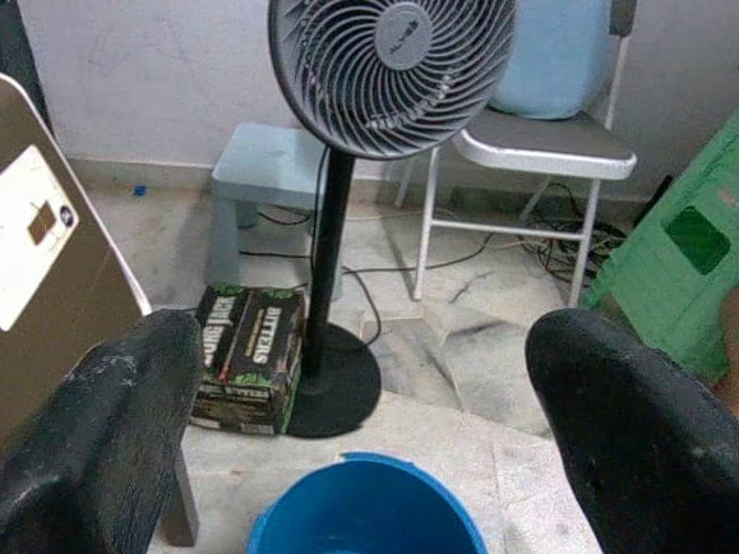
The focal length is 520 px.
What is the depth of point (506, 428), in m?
0.995
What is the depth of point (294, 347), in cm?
90.7
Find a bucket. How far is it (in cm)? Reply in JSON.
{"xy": [364, 541], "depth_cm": 76.4}
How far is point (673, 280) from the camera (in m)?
1.022
